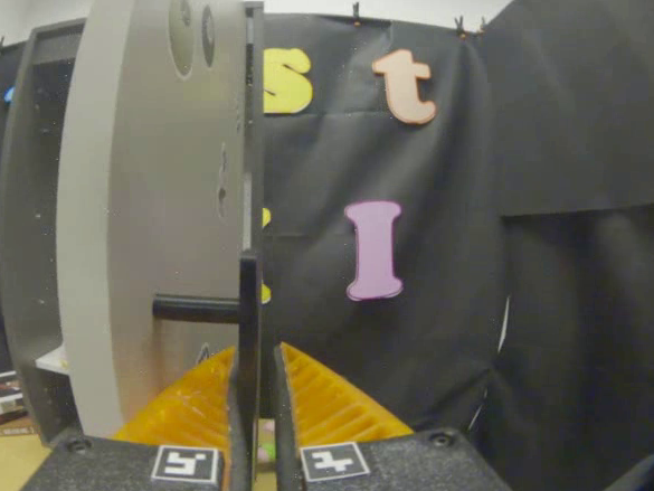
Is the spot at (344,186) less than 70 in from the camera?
yes

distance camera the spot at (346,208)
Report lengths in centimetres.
I'd say 94.4 cm.

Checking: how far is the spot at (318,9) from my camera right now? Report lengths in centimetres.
94.4 cm, roughly.

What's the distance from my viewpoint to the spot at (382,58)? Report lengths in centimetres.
90.8 cm or so.

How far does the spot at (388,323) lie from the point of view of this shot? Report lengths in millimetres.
It's roughly 972 mm from the lens.

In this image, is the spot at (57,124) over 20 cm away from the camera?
yes

